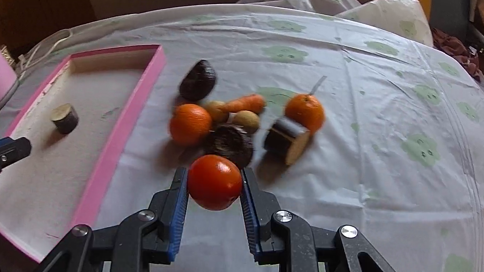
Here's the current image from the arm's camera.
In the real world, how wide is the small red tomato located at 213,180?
About 2.8 centimetres, judging by the image.
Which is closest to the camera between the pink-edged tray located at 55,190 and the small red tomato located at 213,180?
Should be the small red tomato.
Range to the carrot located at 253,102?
Roughly 21.5 centimetres from the viewpoint.
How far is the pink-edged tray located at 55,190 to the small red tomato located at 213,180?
Roughly 18.6 centimetres.
